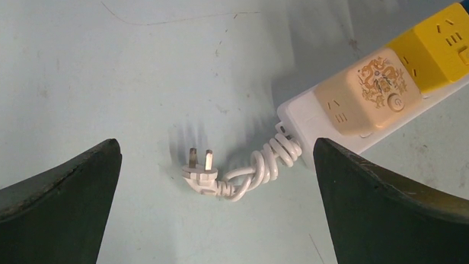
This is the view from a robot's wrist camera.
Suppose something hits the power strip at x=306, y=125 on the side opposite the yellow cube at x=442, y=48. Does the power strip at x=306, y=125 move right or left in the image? Right.
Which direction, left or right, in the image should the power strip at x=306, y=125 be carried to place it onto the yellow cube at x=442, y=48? Right.
